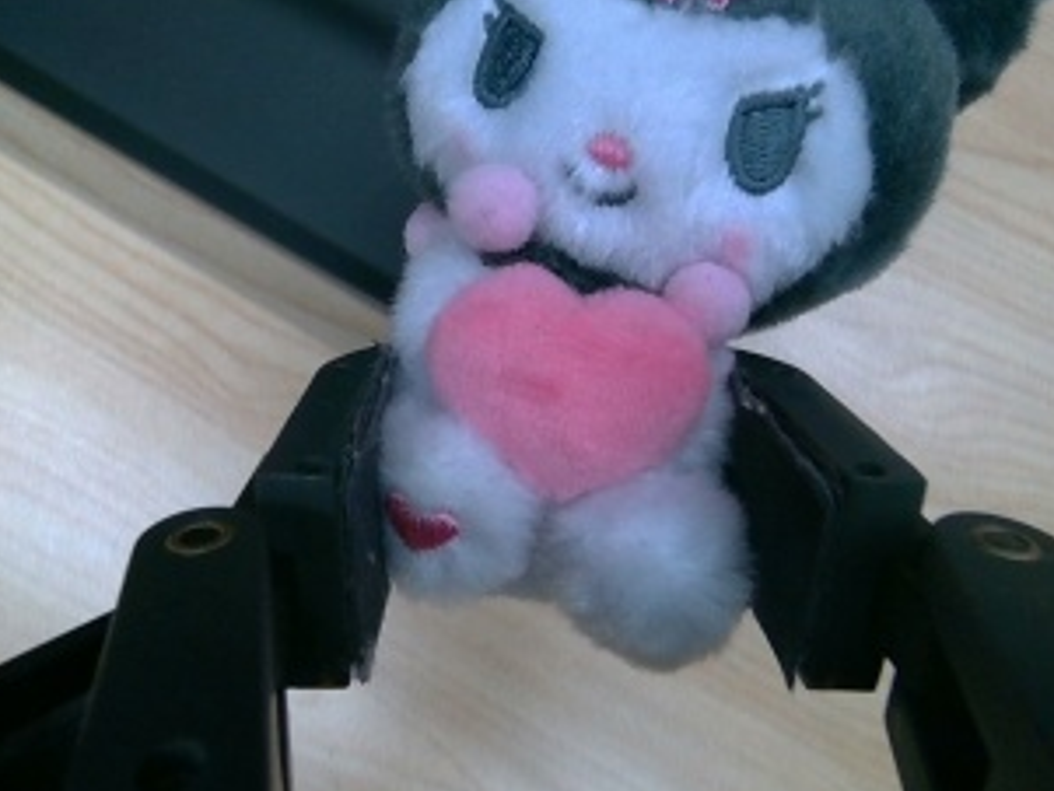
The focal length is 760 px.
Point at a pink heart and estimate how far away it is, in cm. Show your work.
Pixel: (569, 372)
Endpoints: (482, 282), (664, 456)
Size in the image = √((664 − 482)² + (456 − 282)²) = 252 px
Real size ≈ 2.5 cm
Distance from the camera = focal length × real size ÷ size in the image = 760 × 2.5 ÷ 252 = 7.5 cm
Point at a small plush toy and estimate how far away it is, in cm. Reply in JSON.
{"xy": [677, 117], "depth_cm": 7.2}
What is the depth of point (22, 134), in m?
0.20
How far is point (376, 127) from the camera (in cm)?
20.3
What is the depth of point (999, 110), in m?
0.22
